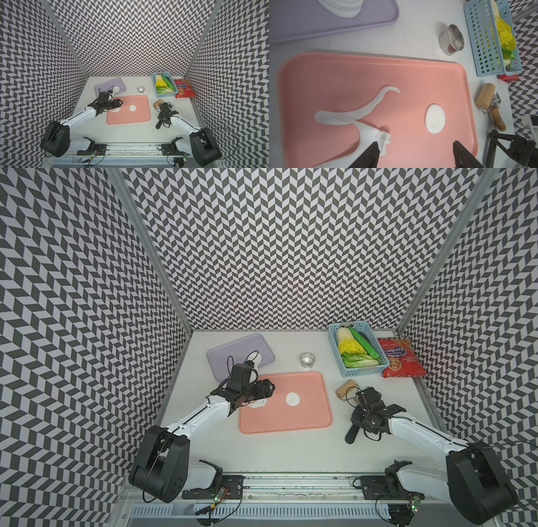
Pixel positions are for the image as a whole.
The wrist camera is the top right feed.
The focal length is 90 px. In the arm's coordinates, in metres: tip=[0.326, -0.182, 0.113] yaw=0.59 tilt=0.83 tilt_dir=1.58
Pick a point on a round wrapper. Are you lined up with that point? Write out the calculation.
Round wrapper: pixel (435, 118)
Going straight down, the gripper lands at: (382, 125)
Error right in the image ≈ 0.129 m
Error up in the image ≈ 0.005 m
Image right, in the arm's axes = (cos(yaw), sin(yaw)) = (cos(0.59), sin(0.59)) = (0.831, 0.556)
Image up, in the arm's axes = (-sin(yaw), cos(yaw)) = (-0.556, 0.831)
Move = error right × image right + error up × image up = 0.129 × (0.831, 0.556) + 0.005 × (-0.556, 0.831) = (0.104, 0.076) m
New position = tip + move = (0.326, -0.182) + (0.104, 0.076) = (0.430, -0.106) m
Length of the move = √(0.104² + 0.076²) = 0.129 m
Lined up (within 0.02 m)? 0.129 ≥ 0.02, so no
